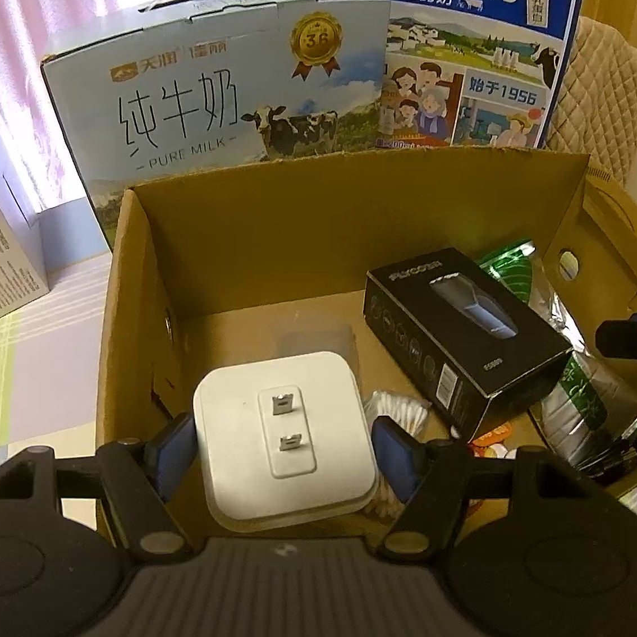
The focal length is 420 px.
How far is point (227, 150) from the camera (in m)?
0.317
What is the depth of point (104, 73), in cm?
22.3
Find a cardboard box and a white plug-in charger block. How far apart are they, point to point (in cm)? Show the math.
Cardboard box: pixel (207, 79), depth ≈ 26.3 cm
White plug-in charger block: pixel (283, 431), depth ≈ 13.2 cm
Offset across the image ≈ 21.7 cm
Depth offset = 26.3 − 13.2 = 13.1 cm
Total distance = √(offset across the image² + depth offset²) = √(21.7² + 13.1²) = 25.3 cm
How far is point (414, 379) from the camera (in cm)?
25.9
